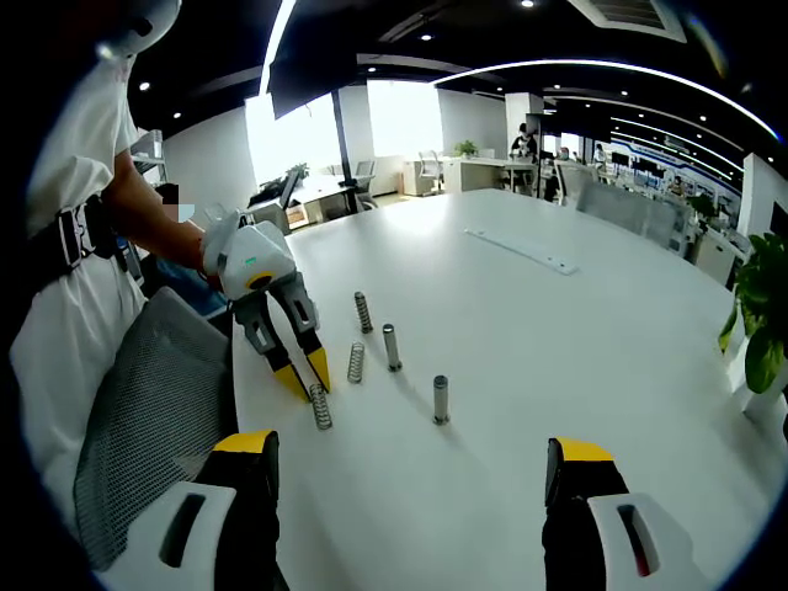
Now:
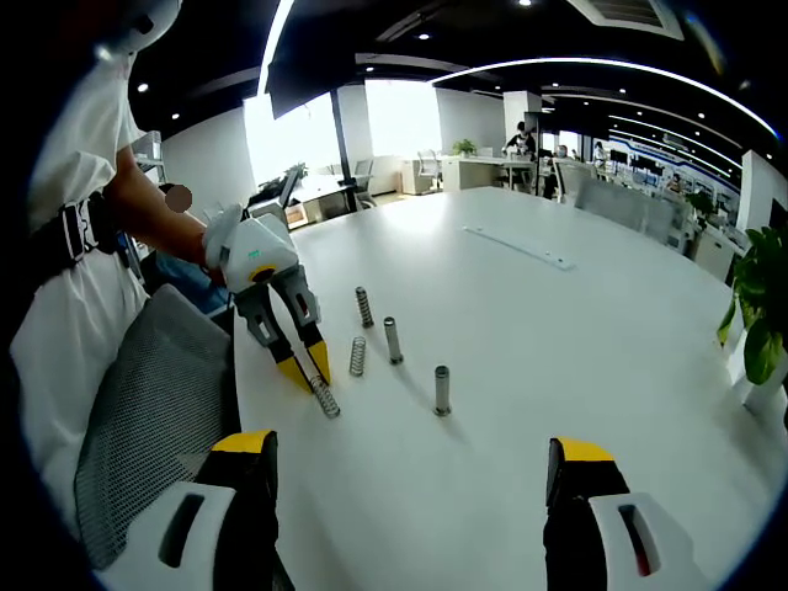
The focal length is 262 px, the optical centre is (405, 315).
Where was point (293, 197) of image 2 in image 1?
[294, 198]
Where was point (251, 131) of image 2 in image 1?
[253, 131]
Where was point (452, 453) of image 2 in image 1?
[451, 461]
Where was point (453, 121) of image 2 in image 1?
[455, 122]
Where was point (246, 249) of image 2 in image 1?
[244, 256]
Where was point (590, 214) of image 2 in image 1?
[591, 217]
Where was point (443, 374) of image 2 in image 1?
[442, 384]
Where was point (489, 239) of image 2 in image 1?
[490, 242]
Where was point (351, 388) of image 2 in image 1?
[350, 394]
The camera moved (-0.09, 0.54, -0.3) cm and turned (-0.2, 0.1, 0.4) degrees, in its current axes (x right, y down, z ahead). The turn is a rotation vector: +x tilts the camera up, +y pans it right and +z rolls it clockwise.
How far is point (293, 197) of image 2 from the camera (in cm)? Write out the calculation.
Match in image 1: (294, 198)
Lens distortion: too large to triangulate
Depth: about 91.9 cm
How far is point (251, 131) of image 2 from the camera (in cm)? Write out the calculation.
Match in image 1: (253, 131)
Lens distortion: too large to triangulate
Depth: about 273.4 cm
